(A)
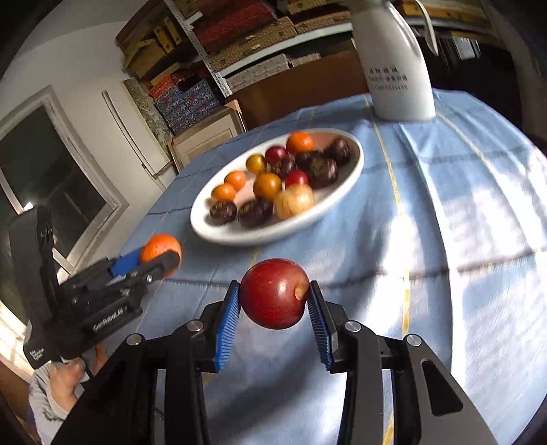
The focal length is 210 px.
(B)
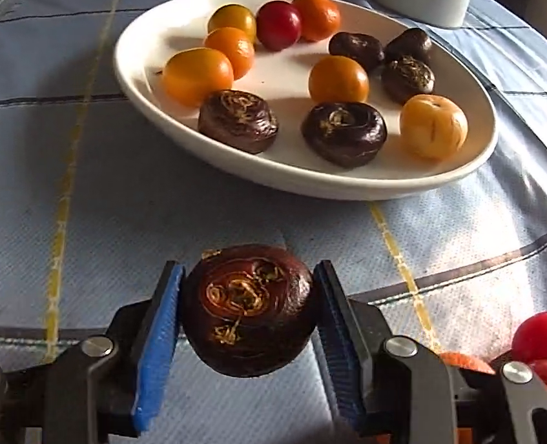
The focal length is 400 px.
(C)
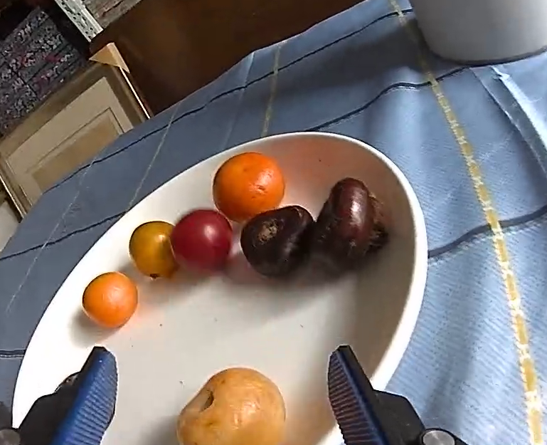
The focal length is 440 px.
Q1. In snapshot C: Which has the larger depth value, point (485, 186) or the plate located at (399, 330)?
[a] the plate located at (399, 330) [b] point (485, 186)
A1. [b] point (485, 186)

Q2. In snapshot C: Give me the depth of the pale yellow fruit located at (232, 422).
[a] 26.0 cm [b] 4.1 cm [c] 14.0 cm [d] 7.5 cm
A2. [c] 14.0 cm

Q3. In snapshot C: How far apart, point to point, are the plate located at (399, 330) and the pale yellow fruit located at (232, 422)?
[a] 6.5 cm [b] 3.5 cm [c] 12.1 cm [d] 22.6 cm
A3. [a] 6.5 cm

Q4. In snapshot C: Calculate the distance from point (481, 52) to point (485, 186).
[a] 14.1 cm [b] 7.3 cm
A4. [a] 14.1 cm

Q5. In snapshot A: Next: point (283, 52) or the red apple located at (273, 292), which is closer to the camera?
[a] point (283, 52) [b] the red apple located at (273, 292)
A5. [b] the red apple located at (273, 292)

